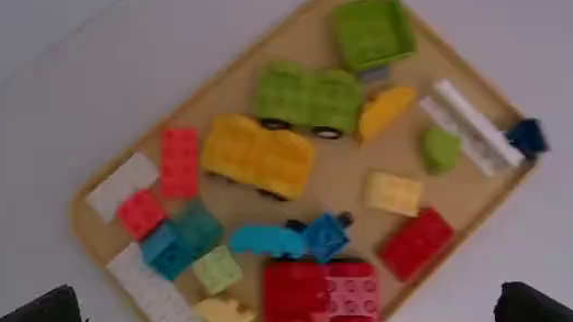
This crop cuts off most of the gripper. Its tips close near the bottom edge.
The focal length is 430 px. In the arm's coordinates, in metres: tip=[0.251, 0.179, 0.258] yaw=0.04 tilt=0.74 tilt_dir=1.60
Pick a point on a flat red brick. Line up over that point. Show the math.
Flat red brick: at (178, 163)
Going straight down, the gripper lands at: (287, 284)
Error right in the image: about -0.099 m
Error up in the image: about 0.107 m
Image right, in the arm's axes = (cos(yaw), sin(yaw)) = (cos(0.04), sin(0.04)) = (0.999, 0.040)
Image up, in the arm's axes = (-sin(yaw), cos(yaw)) = (-0.040, 0.999)
Move = error right * image right + error up * image up = -0.099 * (0.999, 0.040) + 0.107 * (-0.040, 0.999) = (-0.103, 0.103) m
New position = tip + move = (0.251, 0.179) + (-0.103, 0.103) = (0.148, 0.282) m
Distance to move = sqrt((-0.103)^2 + 0.103^2) = 0.146 m
Lined up before moving (within 0.02 m)? 0.146 >= 0.02, so no
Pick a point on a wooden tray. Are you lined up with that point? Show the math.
Wooden tray: at (109, 253)
Going straight down, the gripper lands at: (287, 284)
Error right in the image: about -0.158 m
Error up in the image: about 0.027 m
Image right, in the arm's axes = (cos(yaw), sin(yaw)) = (cos(0.04), sin(0.04)) = (0.999, 0.040)
Image up, in the arm's axes = (-sin(yaw), cos(yaw)) = (-0.040, 0.999)
Move = error right * image right + error up * image up = -0.158 * (0.999, 0.040) + 0.027 * (-0.040, 0.999) = (-0.159, 0.021) m
New position = tip + move = (0.251, 0.179) + (-0.159, 0.021) = (0.092, 0.200) m
Distance to move = sqrt((-0.159)^2 + 0.021^2) = 0.160 m
Lined up (within 0.02 m)? 0.160 >= 0.02, so no
